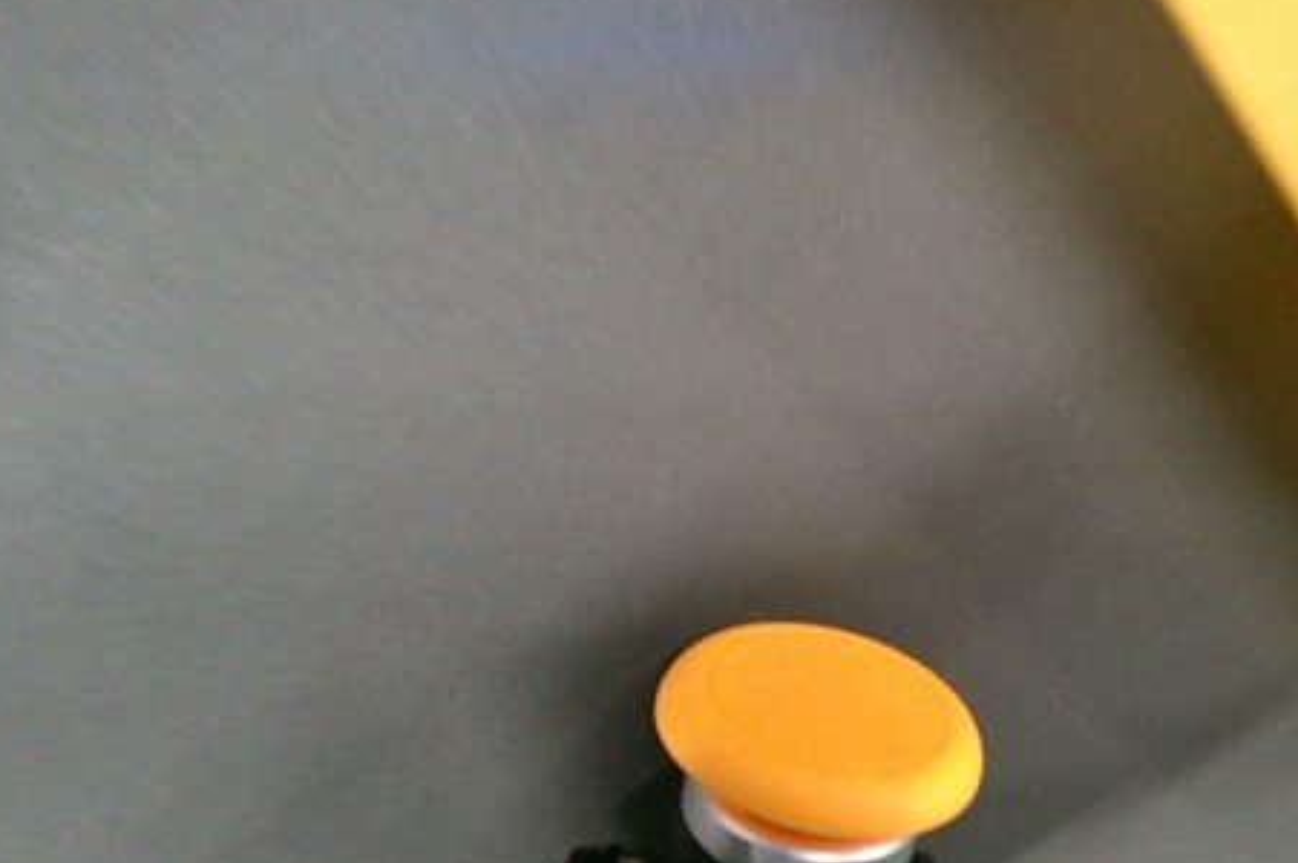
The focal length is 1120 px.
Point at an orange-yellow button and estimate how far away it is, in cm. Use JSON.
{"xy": [815, 732], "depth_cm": 13.5}
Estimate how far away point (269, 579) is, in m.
0.14
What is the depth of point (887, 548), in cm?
15.4
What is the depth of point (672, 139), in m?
0.13
